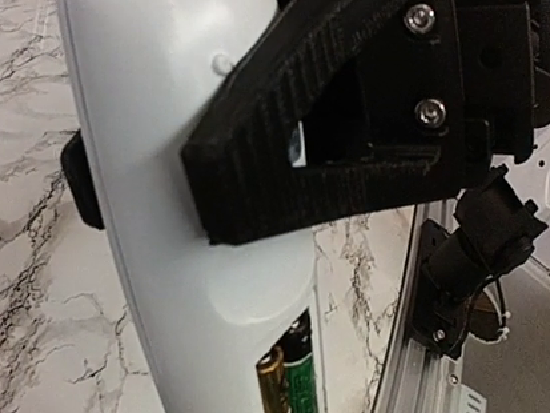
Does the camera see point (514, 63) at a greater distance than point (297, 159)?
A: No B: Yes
B
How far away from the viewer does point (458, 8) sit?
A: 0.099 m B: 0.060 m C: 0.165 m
A
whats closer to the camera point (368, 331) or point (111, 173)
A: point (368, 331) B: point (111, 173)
B
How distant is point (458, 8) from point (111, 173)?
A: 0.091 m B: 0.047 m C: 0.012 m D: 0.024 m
A
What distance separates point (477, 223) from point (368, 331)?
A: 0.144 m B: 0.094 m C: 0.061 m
A
